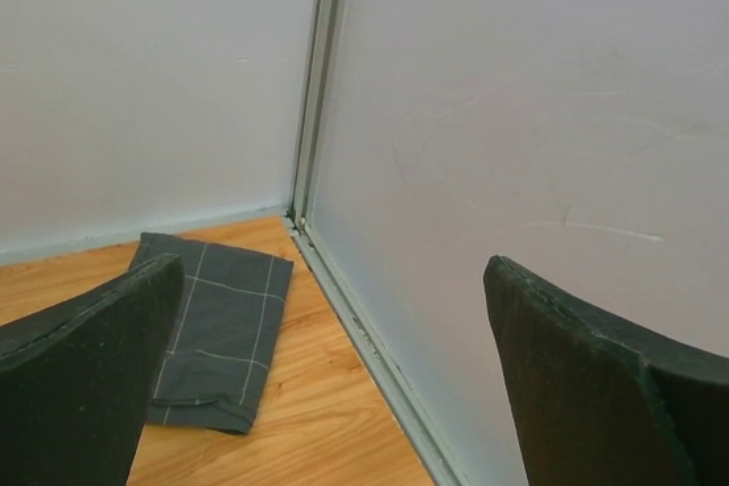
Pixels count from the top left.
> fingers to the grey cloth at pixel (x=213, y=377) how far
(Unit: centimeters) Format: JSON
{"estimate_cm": 42.7}
